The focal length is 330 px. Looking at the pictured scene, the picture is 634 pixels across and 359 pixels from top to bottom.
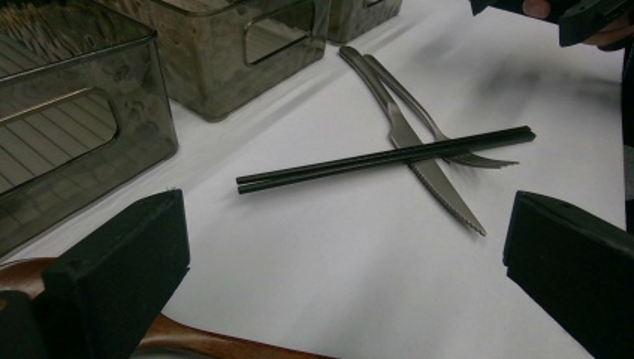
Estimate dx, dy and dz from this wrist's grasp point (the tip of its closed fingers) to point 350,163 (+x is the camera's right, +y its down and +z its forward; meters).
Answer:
(0.012, -0.018, 0.100)

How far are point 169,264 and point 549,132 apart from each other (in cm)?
31.6

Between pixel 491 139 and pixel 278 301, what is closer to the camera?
pixel 278 301

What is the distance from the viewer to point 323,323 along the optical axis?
15.2 cm

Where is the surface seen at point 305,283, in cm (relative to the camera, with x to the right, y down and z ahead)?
(-0.6, 5.2, 16.4)

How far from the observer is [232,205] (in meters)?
0.191

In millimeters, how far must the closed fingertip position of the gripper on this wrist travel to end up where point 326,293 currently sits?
69

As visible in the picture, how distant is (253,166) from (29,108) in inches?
4.46

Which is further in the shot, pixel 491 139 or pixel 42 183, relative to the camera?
pixel 491 139

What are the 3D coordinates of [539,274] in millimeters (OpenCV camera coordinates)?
(52, 22, 76)

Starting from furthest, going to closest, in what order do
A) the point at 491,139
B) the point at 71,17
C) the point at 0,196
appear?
the point at 491,139 > the point at 71,17 > the point at 0,196

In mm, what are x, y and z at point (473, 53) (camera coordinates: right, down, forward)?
(177, -144, 367)

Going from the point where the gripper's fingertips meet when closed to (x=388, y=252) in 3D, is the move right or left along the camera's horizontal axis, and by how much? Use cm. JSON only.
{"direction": "right", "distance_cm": 3.0}

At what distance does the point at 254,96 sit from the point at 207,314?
0.170 meters

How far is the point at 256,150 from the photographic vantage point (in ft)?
0.732

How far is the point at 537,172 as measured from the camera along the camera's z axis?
0.242m

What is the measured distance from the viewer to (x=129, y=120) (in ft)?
0.562

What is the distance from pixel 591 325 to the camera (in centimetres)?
6.6

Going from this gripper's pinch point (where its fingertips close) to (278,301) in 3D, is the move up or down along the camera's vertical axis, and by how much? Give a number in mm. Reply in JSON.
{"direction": "down", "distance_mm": 51}

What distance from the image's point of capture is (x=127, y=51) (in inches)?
6.03

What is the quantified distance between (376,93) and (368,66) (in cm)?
4.3

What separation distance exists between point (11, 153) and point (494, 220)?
30.0cm

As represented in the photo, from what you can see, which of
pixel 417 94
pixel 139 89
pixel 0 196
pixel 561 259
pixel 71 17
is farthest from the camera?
pixel 417 94

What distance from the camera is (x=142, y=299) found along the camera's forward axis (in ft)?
0.227

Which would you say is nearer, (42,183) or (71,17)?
(42,183)

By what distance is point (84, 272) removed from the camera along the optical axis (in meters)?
0.054

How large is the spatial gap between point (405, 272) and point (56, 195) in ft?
0.598
